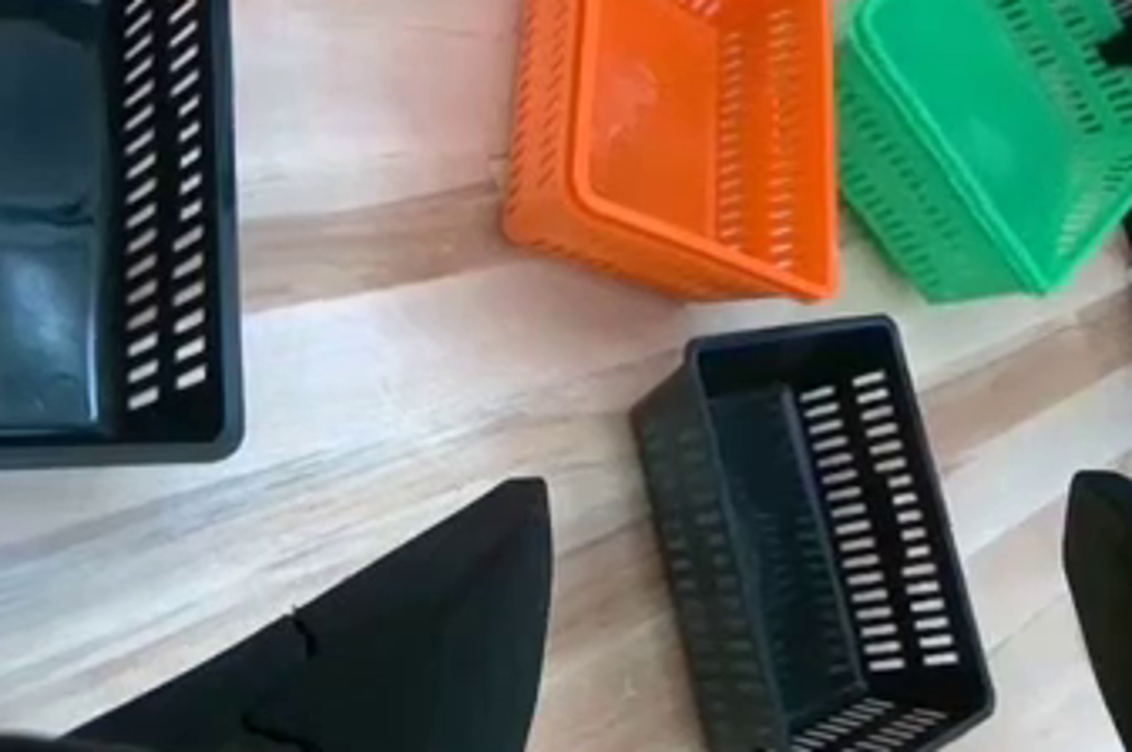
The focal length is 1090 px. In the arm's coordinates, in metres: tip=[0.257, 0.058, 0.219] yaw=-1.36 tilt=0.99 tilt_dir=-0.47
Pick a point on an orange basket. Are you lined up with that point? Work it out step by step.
Orange basket: at (673, 112)
Spot straight below the gripper: (98, 650)
Gap right in the picture ≈ 0.176 m
Gap up in the picture ≈ 0.224 m
Picture right, in the arm's axes = (cos(yaw), sin(yaw)) = (cos(-1.36), sin(-1.36)) = (0.209, -0.978)
Picture up, in the arm's axes = (-sin(yaw), cos(yaw)) = (0.978, 0.209)
Move = gap right × picture right + gap up × picture up = 0.176 × (0.209, -0.978) + 0.224 × (0.978, 0.209) = (0.256, -0.125) m
New position = tip + move = (0.257, 0.058) + (0.256, -0.125) = (0.513, -0.067) m
Distance to move = √(0.256² + (-0.125)²) = 0.285 m
Lined up (within 0.02 m)? 0.285 ≥ 0.02, so no
